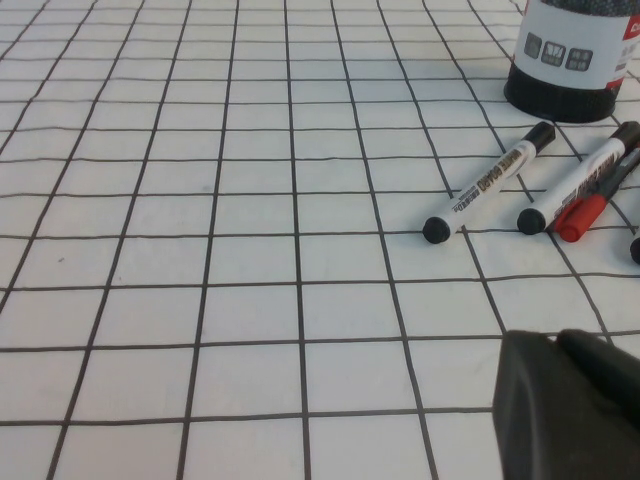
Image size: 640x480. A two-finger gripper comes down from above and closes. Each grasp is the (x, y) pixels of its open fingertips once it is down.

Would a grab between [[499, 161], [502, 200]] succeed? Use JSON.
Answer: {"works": false, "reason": "too_narrow"}

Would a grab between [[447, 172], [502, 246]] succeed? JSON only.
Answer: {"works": true}

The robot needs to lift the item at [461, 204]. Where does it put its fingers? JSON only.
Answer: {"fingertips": [[469, 174], [522, 195]]}

